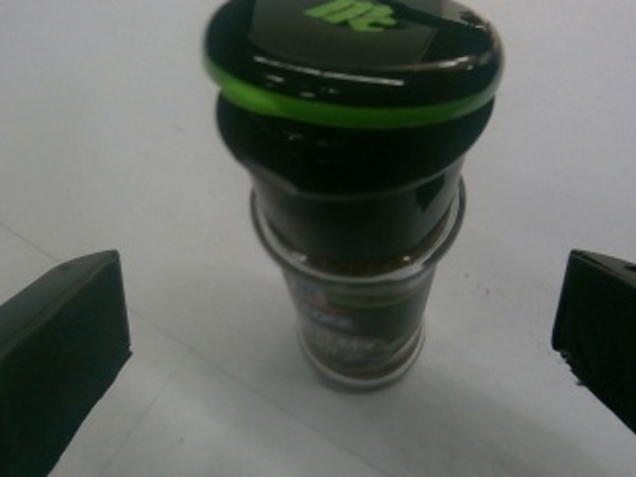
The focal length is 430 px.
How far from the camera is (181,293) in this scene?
16.8 centimetres

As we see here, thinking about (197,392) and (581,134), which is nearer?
(197,392)

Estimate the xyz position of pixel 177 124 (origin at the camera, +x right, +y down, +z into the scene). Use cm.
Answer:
(-7.3, -6.0, 22.2)

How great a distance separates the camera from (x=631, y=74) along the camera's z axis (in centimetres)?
20.7

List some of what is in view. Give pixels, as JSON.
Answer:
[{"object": "jar", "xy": [354, 189]}]

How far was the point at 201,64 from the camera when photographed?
0.249 metres

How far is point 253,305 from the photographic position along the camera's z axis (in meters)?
0.162

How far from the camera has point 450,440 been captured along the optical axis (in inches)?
5.19

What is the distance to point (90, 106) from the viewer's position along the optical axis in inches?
9.40

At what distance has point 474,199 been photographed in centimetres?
17.8

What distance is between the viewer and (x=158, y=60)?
256mm

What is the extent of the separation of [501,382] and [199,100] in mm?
195

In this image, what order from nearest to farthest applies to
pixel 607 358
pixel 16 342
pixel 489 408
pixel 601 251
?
pixel 16 342, pixel 607 358, pixel 489 408, pixel 601 251

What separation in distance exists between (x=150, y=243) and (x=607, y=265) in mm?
161

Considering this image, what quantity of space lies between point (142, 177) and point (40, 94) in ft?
0.361

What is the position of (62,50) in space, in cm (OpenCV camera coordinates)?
(-16.7, -12.3, 27.4)

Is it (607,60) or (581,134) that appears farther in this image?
(607,60)
